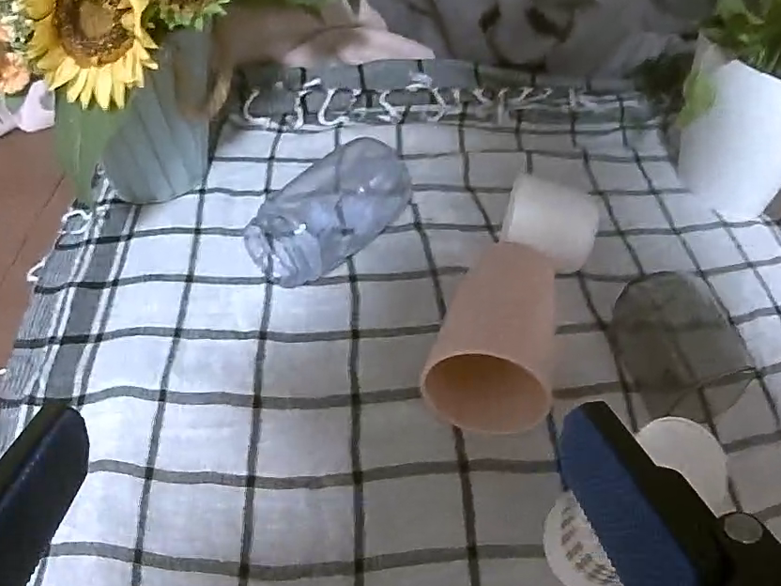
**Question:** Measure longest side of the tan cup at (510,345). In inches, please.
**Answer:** About 4.6 inches.

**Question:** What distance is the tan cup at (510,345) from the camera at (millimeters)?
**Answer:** About 286 millimeters.

